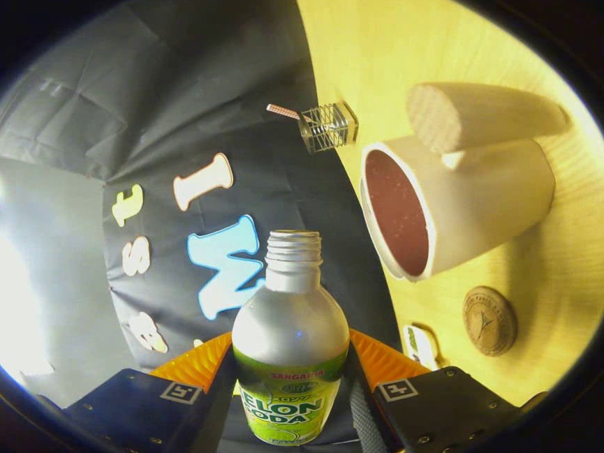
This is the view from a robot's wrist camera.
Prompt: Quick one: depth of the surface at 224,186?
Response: 78.9 cm

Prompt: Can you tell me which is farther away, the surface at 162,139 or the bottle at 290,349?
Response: the surface at 162,139

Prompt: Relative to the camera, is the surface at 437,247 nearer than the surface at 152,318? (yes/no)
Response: yes

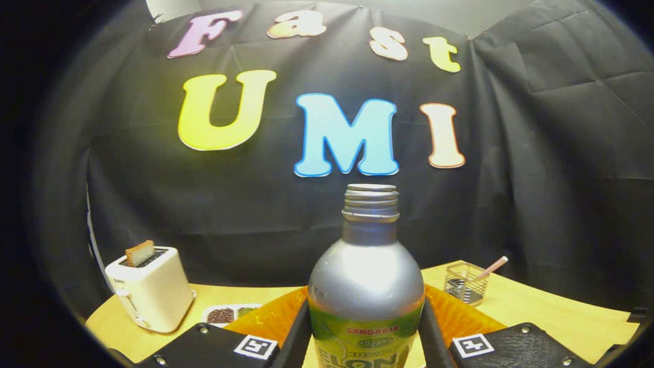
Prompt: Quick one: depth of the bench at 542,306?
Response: 25.1 cm

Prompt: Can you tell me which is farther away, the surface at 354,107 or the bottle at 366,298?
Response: the surface at 354,107

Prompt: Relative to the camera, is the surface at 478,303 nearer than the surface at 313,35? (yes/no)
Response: yes

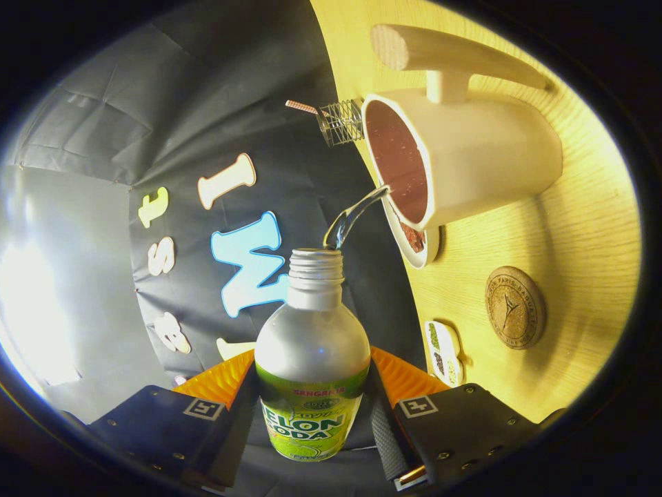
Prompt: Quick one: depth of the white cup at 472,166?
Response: 6.3 cm

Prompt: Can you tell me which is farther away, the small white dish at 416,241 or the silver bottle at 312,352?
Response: the small white dish

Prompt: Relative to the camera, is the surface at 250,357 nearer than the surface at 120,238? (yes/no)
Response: yes

